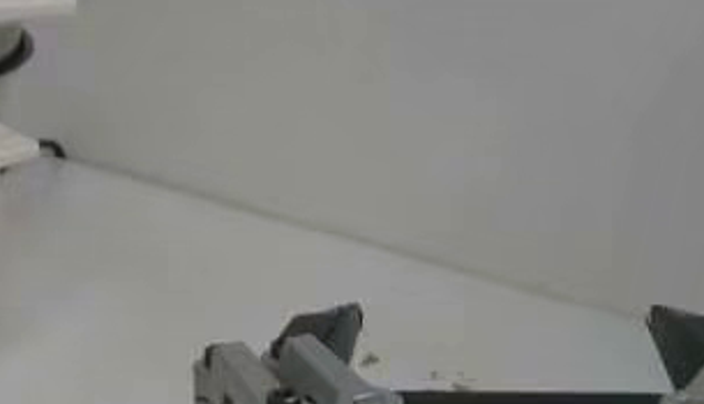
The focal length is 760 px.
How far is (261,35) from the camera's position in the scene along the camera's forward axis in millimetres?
586

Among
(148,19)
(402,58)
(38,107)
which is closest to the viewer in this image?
(402,58)

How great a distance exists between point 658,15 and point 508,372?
25.8 centimetres

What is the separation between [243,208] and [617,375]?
31.8cm

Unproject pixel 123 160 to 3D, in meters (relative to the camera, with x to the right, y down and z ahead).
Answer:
(-0.185, -0.036, 0.661)

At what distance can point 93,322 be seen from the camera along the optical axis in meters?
0.46

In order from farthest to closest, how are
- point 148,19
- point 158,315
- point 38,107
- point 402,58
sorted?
1. point 38,107
2. point 148,19
3. point 402,58
4. point 158,315

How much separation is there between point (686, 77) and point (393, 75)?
0.21 meters

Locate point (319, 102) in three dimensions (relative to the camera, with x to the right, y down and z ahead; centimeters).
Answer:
(-2.3, -7.7, 58.7)

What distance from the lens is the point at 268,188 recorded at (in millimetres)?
626

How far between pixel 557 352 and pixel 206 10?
36.3 centimetres

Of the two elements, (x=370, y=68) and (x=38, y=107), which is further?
(x=38, y=107)

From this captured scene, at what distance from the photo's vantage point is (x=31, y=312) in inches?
18.06

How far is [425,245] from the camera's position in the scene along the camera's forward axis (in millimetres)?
596

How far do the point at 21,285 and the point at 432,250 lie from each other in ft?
0.91

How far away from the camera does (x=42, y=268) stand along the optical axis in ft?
1.66

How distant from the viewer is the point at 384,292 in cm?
54.3

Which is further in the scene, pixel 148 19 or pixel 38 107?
pixel 38 107

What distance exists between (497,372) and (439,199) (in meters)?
0.16

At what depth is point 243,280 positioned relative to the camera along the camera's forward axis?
20.81 inches

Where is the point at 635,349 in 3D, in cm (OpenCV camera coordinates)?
(19.9, 10.4, 51.4)

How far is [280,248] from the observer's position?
0.58 m
